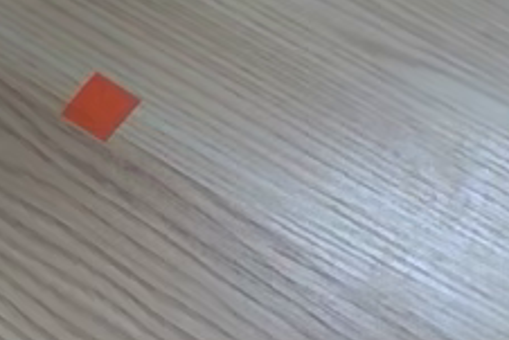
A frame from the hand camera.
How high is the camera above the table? 275mm
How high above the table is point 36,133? 0mm
